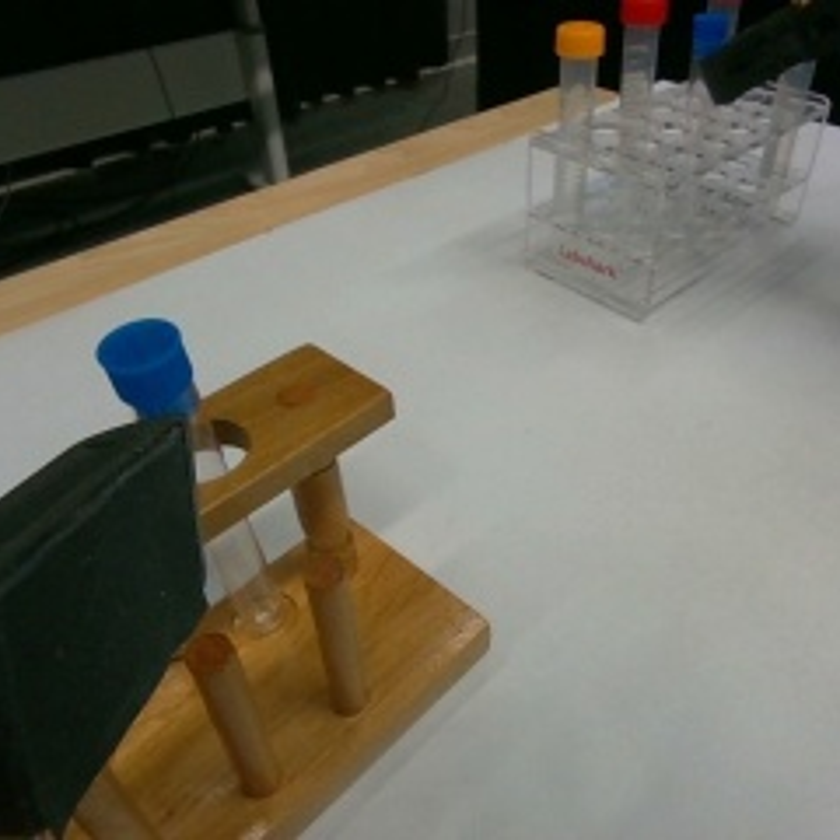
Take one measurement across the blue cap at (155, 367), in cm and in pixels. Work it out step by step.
Real size ~ 1.4 cm
Opposite edges: (112, 382), (185, 358)
Apparent size = sqrt((185 - 112)**2 + (382 - 358)**2) = 77 px
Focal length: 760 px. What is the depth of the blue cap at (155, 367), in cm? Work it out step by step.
Depth = focal length * real size / apparent size = 760 * 1.4 / 77 = 13.8 cm
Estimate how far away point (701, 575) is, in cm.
25.8
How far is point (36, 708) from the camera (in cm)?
6.2
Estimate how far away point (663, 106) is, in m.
0.41
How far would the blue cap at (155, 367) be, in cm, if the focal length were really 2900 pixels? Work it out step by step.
Depth = focal length * real size / apparent size = 2900 * 1.4 / 77 = 52.7 cm
